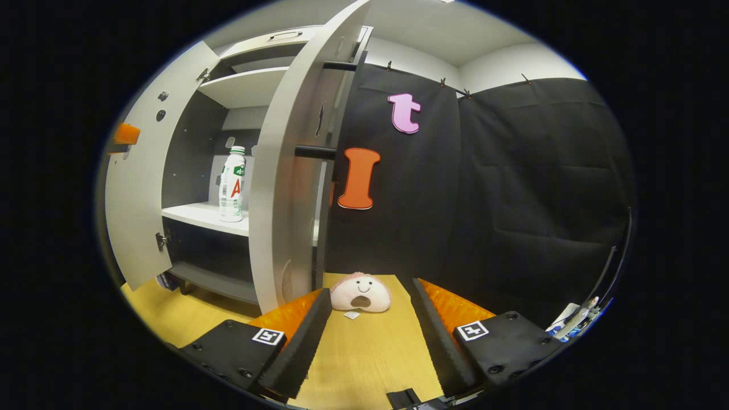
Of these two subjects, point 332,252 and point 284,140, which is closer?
point 284,140

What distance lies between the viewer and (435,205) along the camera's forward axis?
96.0 centimetres

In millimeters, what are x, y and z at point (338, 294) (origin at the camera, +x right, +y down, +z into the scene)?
(-96, 343, 575)

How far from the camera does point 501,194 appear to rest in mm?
762

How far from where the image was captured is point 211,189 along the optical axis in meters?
0.524

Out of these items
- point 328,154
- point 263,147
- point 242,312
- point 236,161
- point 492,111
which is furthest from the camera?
point 492,111

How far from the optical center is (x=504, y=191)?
0.746m

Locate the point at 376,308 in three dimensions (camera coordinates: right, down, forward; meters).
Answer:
(0.042, 0.427, 0.593)

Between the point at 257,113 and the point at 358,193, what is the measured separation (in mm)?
608

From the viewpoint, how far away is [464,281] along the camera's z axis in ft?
2.966

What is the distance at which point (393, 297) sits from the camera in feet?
2.437

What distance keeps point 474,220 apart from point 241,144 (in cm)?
121.0

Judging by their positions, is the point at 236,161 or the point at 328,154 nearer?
the point at 328,154

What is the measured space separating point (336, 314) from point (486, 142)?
1.229m

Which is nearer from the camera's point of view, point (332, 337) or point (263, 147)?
point (263, 147)

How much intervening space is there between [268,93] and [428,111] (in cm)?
85.2

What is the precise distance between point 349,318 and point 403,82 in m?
1.367

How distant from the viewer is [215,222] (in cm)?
30.4

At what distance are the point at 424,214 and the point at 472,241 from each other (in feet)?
1.144

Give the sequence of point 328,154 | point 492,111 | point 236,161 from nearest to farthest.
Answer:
point 328,154, point 236,161, point 492,111

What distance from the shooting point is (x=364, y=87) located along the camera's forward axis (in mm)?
774

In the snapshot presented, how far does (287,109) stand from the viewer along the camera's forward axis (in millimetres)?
88

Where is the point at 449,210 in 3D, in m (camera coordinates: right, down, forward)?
(0.492, 0.005, 0.984)
